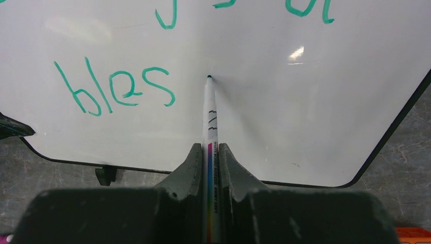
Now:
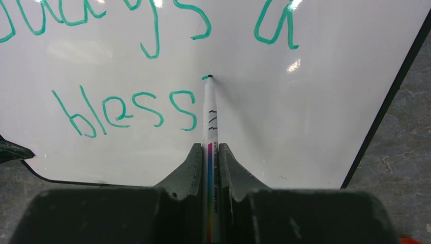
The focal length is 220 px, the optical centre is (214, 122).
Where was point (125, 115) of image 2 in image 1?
[134, 92]
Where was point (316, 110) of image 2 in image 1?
[343, 93]
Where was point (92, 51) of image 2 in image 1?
[100, 18]
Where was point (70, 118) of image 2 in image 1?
[74, 93]
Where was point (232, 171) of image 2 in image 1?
on the gripper
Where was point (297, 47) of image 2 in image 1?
[331, 20]
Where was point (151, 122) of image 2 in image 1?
[162, 101]
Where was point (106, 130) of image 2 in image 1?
[112, 108]
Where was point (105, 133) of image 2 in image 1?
[111, 112]
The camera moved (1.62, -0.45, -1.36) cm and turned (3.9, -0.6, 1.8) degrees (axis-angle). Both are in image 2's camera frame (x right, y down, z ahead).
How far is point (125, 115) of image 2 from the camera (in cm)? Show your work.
Same point in image 1: (134, 92)
Lens distortion: small
Without the rotation = (134, 92) rotated by (-3.9, 0.6, -1.8) degrees = (136, 110)
Parallax in x = 136 - 125 = 11 px
Pixels from centre = 136 - 214 = -78 px
Depth = (focal length · move right - pixels from centre · move ahead) / parallax = (220 · 1.62 - (-78) · (-1.36)) / 11 = (356.4 - 106.08) / 11 = 250.32 / 11 = 22.8 cm
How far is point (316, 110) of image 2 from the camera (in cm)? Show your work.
Same point in image 1: (343, 93)
Lens distortion: small
Without the rotation = (343, 93) rotated by (-3.9, 0.6, -1.8) degrees = (344, 104)
Parallax in x = 344 - 316 = 28 px
Pixels from centre = 344 - 214 = 130 px
Depth = (focal length · move right - pixels from centre · move ahead) / parallax = (220 · 1.62 - 130 · (-1.36)) / 28 = (356.4 - (-176.8)) / 28 = 533.2 / 28 = 19.0 cm
